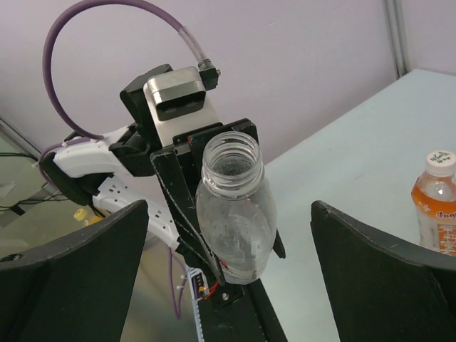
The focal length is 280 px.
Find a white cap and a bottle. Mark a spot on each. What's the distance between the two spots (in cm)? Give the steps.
White cap: at (440, 162), depth ≈ 31.9 cm
Bottle: at (239, 227), depth ≈ 17.7 cm
Difference in the image plane ≈ 24.2 cm
Depth difference = 31.9 − 17.7 = 14.2 cm
Straight-line distance = √(difference in the image plane² + depth difference²) = √(24.2² + 14.2²) = 28.1 cm
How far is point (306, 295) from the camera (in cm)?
51.1
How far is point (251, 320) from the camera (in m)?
0.521
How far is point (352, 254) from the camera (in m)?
0.097
